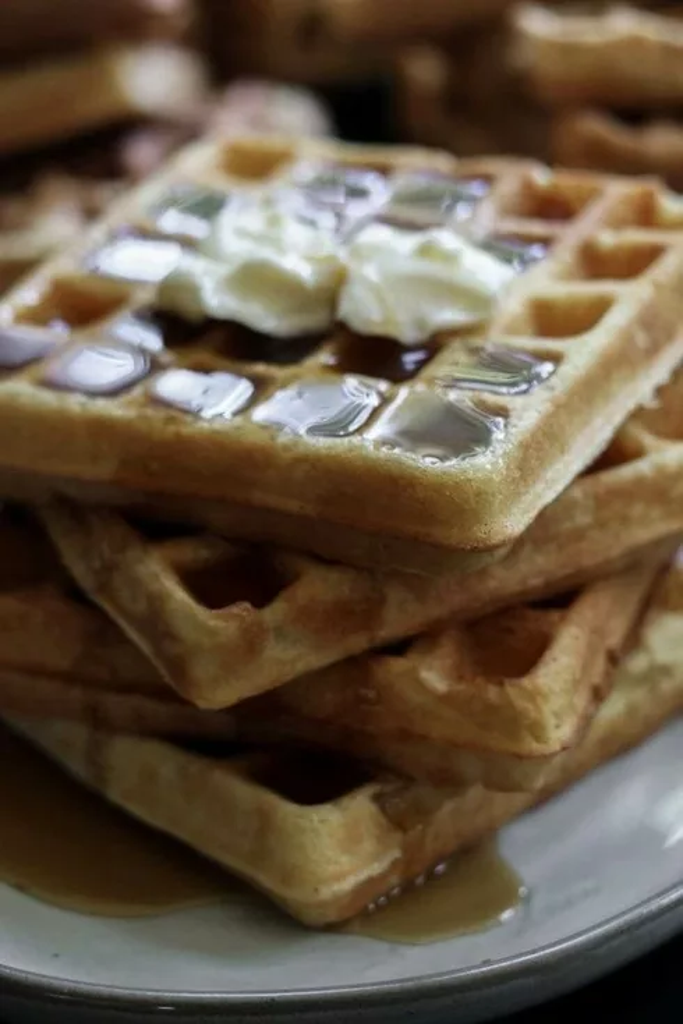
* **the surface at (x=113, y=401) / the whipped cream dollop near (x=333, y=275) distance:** 5.2 cm
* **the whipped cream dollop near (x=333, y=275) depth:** 40.8 cm
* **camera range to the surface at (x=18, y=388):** 39.4 cm
